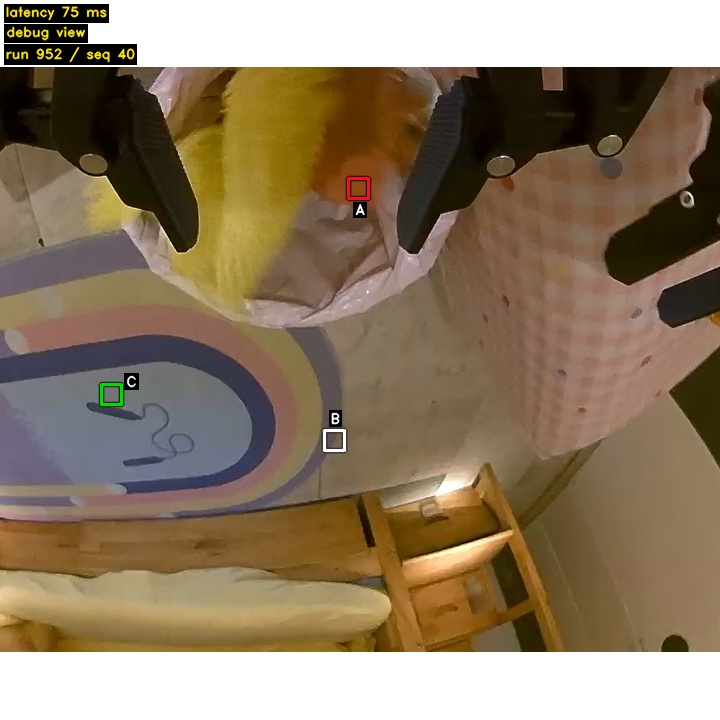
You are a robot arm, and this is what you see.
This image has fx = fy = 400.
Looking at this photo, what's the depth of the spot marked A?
Around 35.9 centimetres.
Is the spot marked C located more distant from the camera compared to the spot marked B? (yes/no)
No
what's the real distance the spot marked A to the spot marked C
I'd say 64.3 centimetres.
